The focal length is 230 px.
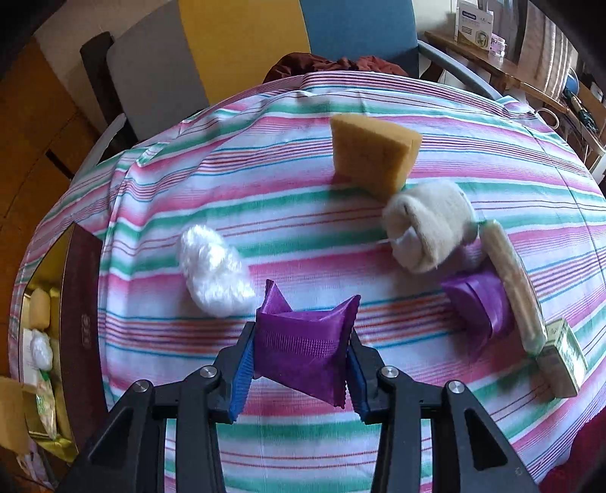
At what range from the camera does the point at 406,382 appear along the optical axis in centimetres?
6.8

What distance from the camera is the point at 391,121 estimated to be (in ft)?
0.745

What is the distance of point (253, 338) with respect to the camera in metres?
0.104

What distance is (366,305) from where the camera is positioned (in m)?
0.153

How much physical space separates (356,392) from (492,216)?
20.7 centimetres

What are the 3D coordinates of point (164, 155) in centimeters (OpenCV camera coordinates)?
(-19.2, -15.7, 26.8)

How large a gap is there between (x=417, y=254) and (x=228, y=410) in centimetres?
12.9

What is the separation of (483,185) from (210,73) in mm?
829

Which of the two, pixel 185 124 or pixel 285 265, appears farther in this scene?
pixel 185 124

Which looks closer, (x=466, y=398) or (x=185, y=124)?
(x=466, y=398)

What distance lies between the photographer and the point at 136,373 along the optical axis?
0.487 ft

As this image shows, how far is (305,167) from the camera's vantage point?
213 millimetres

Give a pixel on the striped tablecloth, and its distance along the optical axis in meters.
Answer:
[303, 235], 0.183 meters

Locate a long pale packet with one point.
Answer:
(515, 284)

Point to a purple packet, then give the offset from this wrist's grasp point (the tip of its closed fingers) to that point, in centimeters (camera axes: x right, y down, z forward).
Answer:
(303, 345), offset (0.1, -0.2, -3.3)

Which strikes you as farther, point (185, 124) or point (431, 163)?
point (185, 124)

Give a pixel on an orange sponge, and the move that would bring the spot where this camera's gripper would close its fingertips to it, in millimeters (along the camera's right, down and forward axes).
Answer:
(373, 151), offset (56, -122, 25)

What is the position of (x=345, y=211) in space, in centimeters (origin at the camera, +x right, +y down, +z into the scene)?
(3.9, -4.4, 18.6)

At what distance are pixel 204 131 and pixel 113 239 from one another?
0.597ft

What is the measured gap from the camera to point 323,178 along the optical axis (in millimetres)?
205

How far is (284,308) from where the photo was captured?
11.8cm

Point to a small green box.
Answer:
(564, 357)

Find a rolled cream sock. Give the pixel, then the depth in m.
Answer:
[432, 224], 0.125 m
